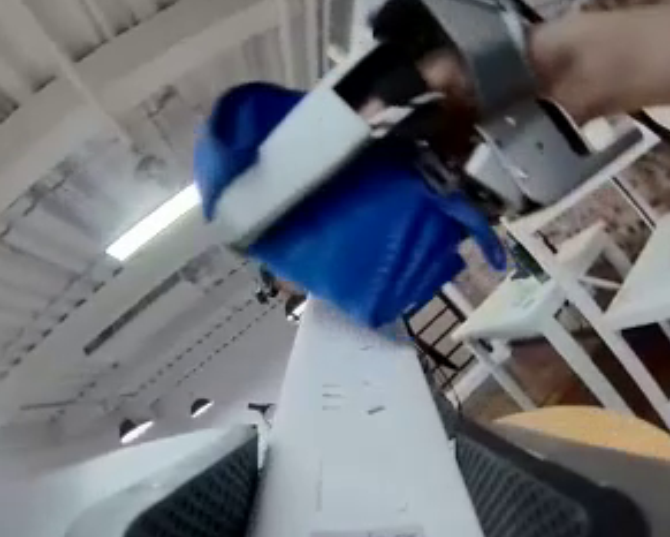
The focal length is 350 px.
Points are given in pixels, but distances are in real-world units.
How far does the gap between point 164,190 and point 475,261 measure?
2599mm

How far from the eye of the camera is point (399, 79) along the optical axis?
0.120 meters

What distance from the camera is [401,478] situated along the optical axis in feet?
0.268

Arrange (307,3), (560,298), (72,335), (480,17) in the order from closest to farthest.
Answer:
1. (480,17)
2. (560,298)
3. (307,3)
4. (72,335)

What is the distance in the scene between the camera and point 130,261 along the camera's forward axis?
9.200ft

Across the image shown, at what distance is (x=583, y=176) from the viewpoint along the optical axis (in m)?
0.102

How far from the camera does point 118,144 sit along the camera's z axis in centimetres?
188.1

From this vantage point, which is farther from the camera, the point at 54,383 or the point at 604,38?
the point at 54,383

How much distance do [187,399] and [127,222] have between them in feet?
9.472

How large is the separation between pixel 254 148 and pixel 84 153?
7.442 feet

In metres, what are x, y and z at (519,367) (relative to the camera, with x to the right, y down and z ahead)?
(1.414, 0.776, 2.446)

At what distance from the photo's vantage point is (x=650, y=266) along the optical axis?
910 millimetres

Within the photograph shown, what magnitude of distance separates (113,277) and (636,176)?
361.8 centimetres

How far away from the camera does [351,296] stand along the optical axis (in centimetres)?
13.1

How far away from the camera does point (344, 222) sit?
0.129 meters

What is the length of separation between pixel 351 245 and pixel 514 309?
1.415 meters

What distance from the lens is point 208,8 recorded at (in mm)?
1397

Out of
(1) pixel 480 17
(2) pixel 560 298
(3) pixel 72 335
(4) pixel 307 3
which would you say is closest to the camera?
(1) pixel 480 17

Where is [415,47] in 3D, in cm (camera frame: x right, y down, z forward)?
(3.1, -8.6, 11.8)

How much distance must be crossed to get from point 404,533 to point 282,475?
0.114 feet

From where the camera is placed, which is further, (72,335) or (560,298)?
(72,335)

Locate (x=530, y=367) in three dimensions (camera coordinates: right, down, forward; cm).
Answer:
(142.1, 73.5, 229.1)

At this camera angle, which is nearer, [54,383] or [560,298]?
[560,298]
